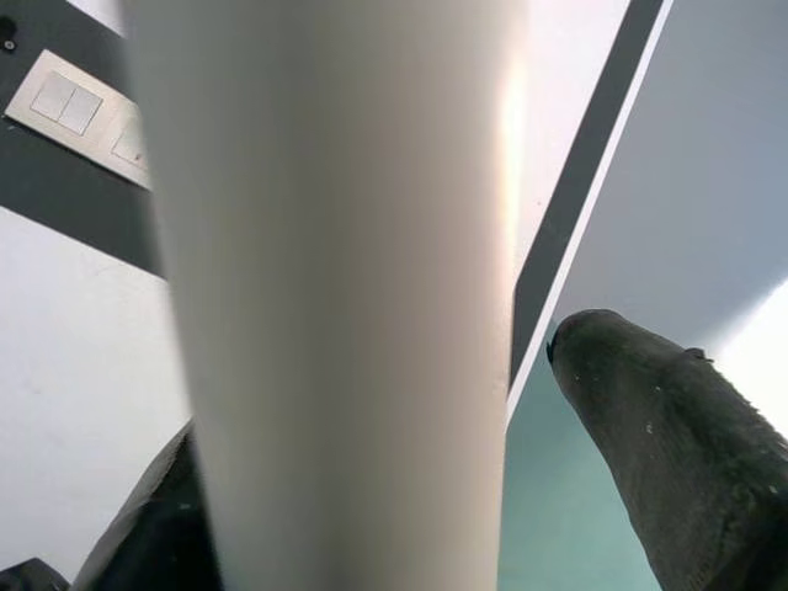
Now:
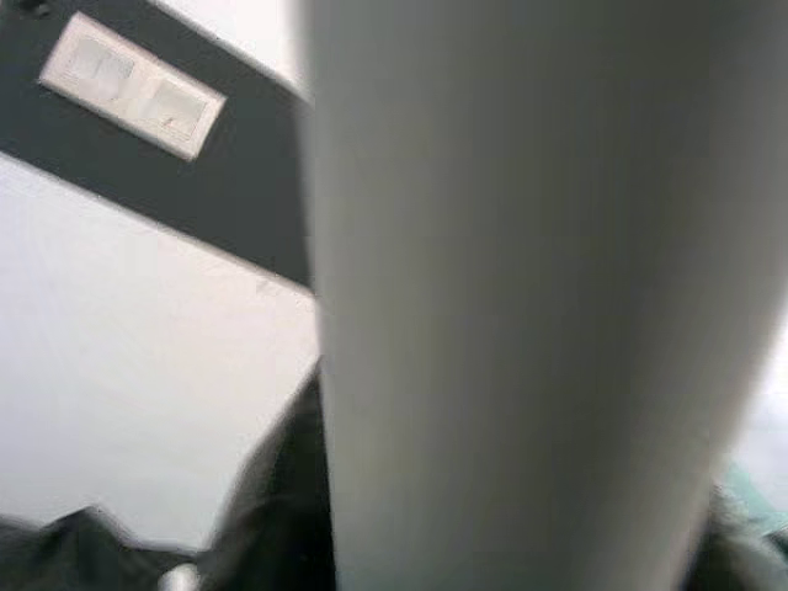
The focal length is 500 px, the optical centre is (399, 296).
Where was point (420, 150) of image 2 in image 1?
[263, 279]
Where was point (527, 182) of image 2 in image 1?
[348, 309]
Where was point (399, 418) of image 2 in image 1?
[261, 501]
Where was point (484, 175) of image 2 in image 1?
[313, 302]
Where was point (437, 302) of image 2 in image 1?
[285, 403]
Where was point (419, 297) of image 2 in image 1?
[270, 399]
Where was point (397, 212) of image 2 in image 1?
[248, 328]
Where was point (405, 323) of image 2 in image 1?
[261, 420]
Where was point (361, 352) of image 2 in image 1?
[228, 443]
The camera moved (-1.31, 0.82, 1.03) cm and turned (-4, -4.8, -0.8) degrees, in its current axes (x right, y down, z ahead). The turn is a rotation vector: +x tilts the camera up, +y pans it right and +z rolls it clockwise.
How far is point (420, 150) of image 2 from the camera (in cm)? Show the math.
In image 1: (263, 279)
Lens distortion: small
Without the rotation = (263, 279) rotated by (4, 4.8, 0.8) degrees = (307, 243)
Shift in x = 307 - 420 = -113 px
Pixels from centre = 307 - 399 = -92 px
Depth = (focal length * move right - pixels from centre * move ahead) / shift = (500 * (-1.31) - (-92) * 1.03) / (-113) = (-655 - (-94.76)) / (-113) = -560.24 / (-113) = 5.0 cm
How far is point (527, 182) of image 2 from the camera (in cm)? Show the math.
In image 1: (348, 309)
Lens distortion: small
Without the rotation = (348, 309) rotated by (4, 4.8, 0.8) degrees = (390, 274)
Shift in x = 390 - 527 = -137 px
Pixels from centre = 390 - 399 = -9 px
Depth = (focal length * move right - pixels from centre * move ahead) / shift = (500 * (-1.31) - (-9) * 1.03) / (-137) = (-655 - (-9.27)) / (-137) = -645.73 / (-137) = 4.7 cm
